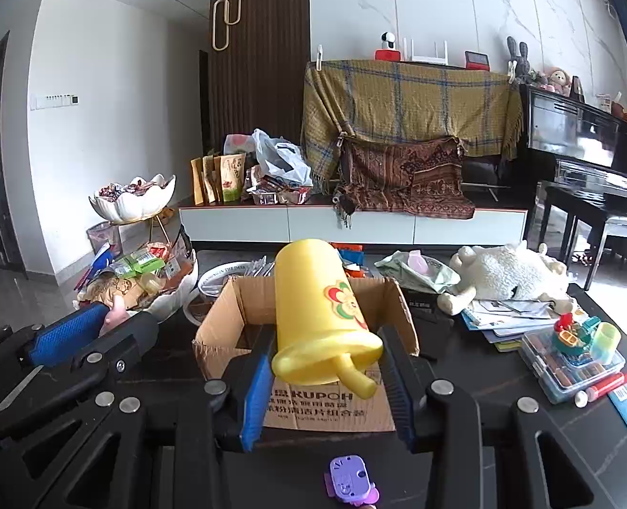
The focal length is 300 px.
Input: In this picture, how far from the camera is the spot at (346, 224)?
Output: I'd say 1.48 m.
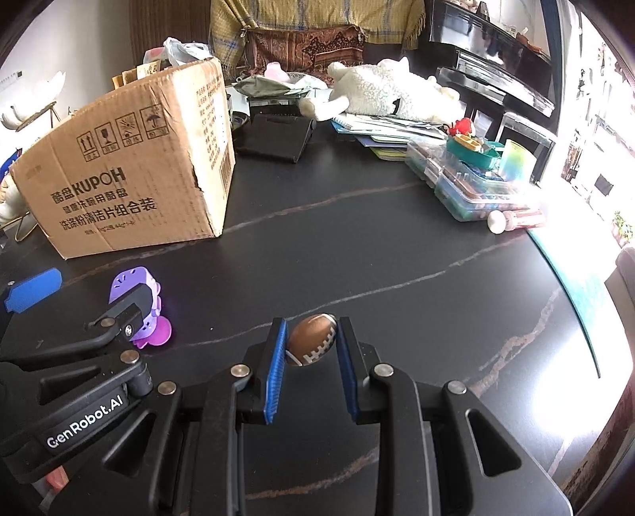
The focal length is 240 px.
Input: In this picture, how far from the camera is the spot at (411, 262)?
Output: I'd say 0.20 m.
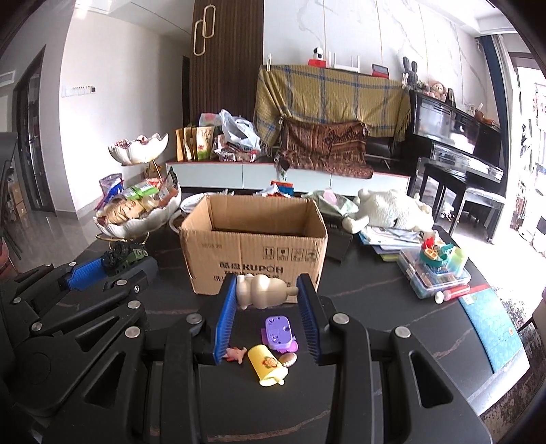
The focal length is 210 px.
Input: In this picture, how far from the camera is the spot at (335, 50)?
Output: I'd say 1.26 m.
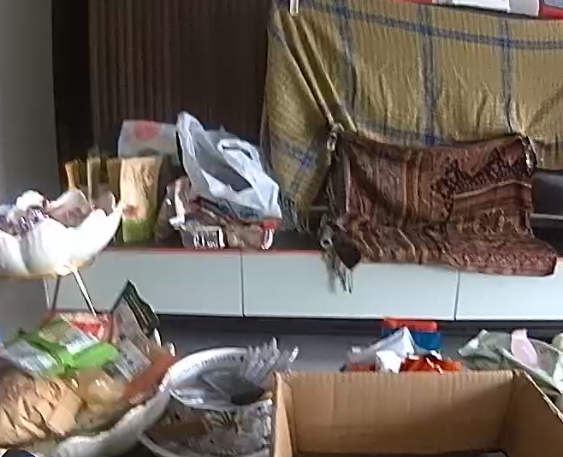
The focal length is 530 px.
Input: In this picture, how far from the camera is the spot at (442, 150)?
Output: I'd say 1.67 m.
